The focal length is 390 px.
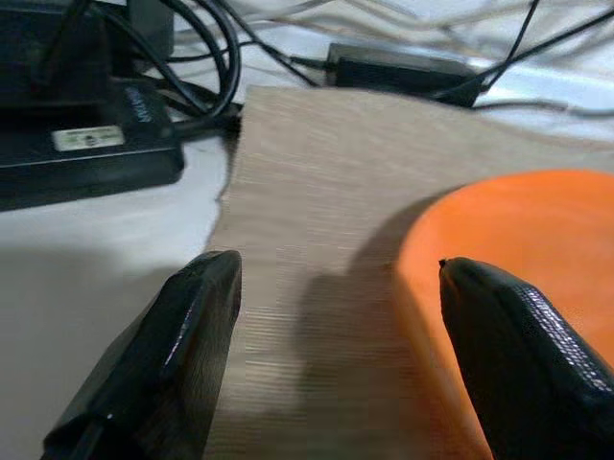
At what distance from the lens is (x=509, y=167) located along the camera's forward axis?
0.787ft

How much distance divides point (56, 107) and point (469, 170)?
8.30 inches

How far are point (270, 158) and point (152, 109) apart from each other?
0.212 ft

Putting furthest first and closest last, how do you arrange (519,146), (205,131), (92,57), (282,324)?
(519,146), (205,131), (92,57), (282,324)

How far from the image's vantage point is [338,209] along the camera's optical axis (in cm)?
18.1

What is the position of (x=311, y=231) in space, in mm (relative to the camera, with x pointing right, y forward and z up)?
(1, 166, 1)

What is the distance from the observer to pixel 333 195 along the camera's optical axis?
0.19 metres

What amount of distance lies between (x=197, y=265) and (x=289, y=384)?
44 mm

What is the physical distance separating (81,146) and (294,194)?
3.80 inches

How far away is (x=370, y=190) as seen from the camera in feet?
0.65

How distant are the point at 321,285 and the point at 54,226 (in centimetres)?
11.8

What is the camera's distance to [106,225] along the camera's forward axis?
16.9 centimetres

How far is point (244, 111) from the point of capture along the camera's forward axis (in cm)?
21.9

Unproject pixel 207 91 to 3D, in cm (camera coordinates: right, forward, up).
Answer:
(-6.6, 25.2, 9.3)

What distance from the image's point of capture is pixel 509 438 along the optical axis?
0.07 metres

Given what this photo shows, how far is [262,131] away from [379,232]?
9.1 centimetres

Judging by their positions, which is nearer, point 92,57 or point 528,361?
point 528,361

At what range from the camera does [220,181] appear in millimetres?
203

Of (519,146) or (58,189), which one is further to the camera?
(519,146)

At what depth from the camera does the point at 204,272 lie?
0.08 metres

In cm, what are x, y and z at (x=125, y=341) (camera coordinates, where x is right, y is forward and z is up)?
(-3.1, 6.5, -1.8)

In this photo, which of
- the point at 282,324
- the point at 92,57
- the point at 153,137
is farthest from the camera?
the point at 153,137

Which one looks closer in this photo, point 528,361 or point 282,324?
point 528,361
